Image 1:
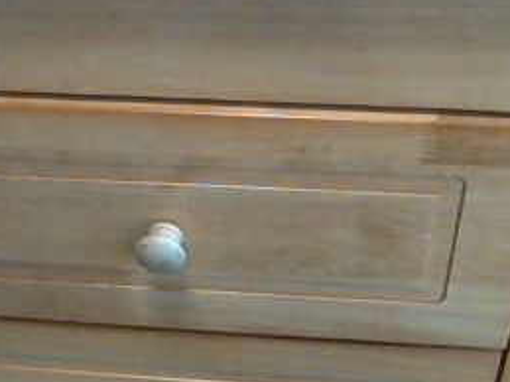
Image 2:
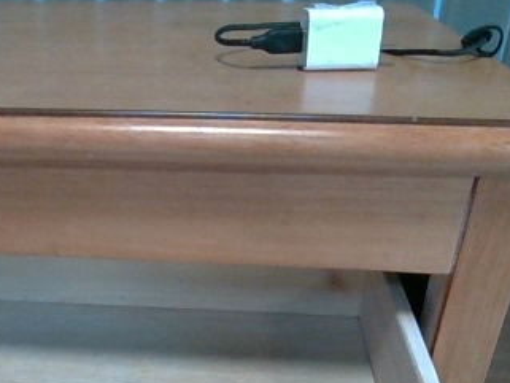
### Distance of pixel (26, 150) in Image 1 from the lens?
approx. 387 millimetres

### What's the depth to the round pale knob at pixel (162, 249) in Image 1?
approx. 393 millimetres

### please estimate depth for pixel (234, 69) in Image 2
approx. 414 millimetres

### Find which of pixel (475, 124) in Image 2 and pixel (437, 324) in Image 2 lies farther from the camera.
pixel (437, 324) in Image 2

